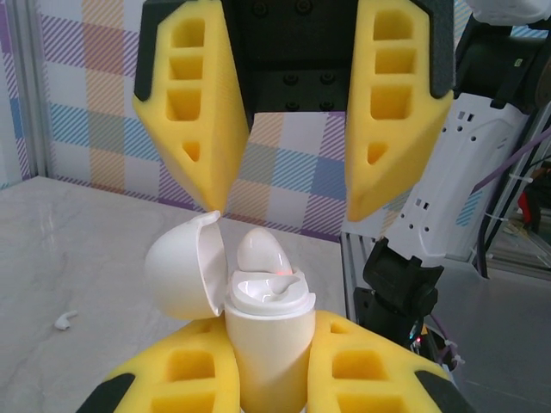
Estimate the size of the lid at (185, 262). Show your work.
Physical size ≈ 2.0 cm
Endpoints: (180, 225), (193, 318)
Size in the image = sqrt((193 - 180)^2 + (318 - 225)^2) = 94 px
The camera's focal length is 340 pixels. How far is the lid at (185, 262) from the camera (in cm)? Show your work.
Distance = focal length * physical size / size in the image = 340 * 2.0 / 94 = 7.2 cm
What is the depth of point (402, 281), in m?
0.398
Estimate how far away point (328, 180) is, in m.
0.741
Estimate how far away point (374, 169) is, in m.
0.083
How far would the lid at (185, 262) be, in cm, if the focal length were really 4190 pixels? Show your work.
Distance = focal length * physical size / size in the image = 4190 * 2.0 / 94 = 89.1 cm
